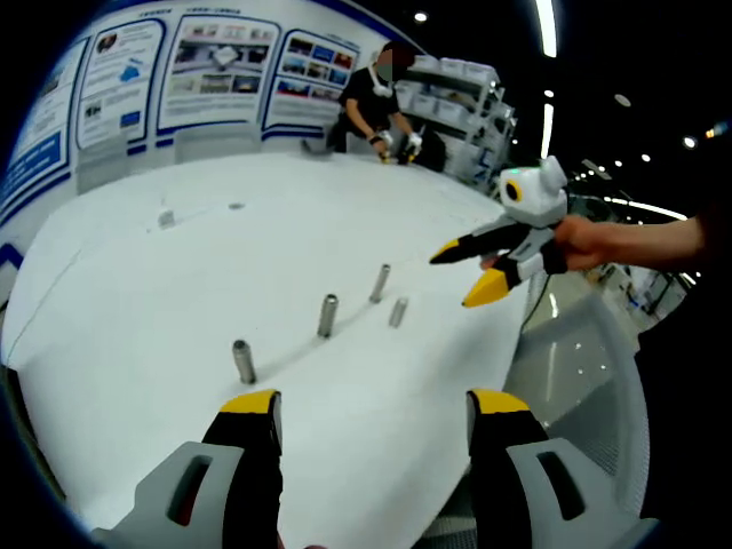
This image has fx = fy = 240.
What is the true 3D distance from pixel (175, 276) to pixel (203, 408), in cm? ~20.7 cm.
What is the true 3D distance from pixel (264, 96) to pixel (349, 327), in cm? ~232.9 cm.
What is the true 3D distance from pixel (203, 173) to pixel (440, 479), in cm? ~94.5 cm.
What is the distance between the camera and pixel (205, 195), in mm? ~487 mm.
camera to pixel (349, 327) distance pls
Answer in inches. ~11.5 in.
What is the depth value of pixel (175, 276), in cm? ~26.7 cm.
